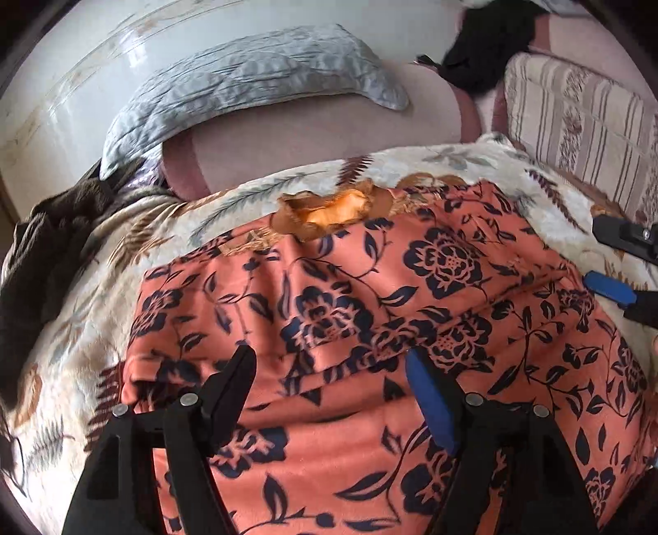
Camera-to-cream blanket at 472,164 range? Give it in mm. 428 mm
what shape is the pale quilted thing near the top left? roughly rectangular, puffy
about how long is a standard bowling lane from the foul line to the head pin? it's about 60 feet, or roughly 18.3 metres.
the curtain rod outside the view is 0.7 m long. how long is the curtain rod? the curtain rod is 0.7 m long.
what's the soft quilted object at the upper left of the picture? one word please pillow
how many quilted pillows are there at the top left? just one
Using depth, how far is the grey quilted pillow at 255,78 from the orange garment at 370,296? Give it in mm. 403 mm
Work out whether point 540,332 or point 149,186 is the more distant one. Point 149,186
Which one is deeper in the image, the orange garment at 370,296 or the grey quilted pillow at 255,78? The grey quilted pillow
